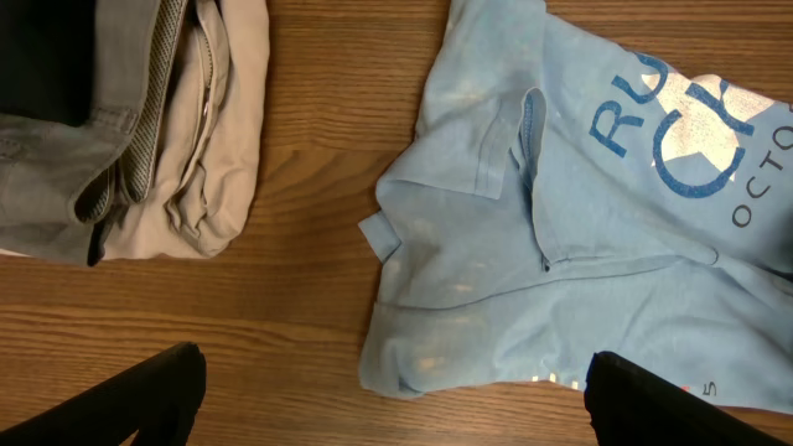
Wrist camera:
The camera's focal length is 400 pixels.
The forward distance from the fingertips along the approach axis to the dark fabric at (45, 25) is 11.5cm.
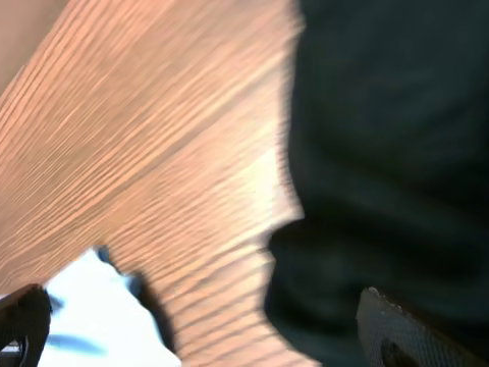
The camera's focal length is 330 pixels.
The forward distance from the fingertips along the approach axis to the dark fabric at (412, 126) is 8.2cm.
